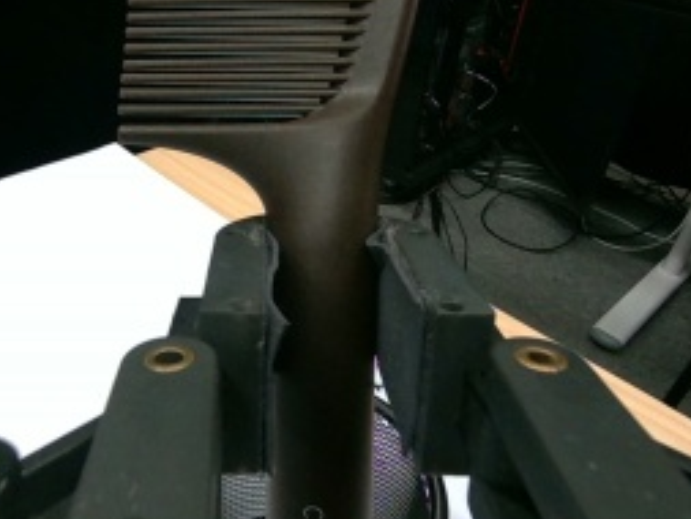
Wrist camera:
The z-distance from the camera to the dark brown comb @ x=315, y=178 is 94 millimeters.
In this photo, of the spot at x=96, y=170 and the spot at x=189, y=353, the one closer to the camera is the spot at x=189, y=353.
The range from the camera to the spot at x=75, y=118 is 676 millimeters.
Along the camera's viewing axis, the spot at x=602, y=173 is 1616 millimeters out.
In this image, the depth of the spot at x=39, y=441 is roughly 302 millimeters.
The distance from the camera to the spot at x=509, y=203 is 1837 millimeters.
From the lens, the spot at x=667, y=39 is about 1609 millimeters away.
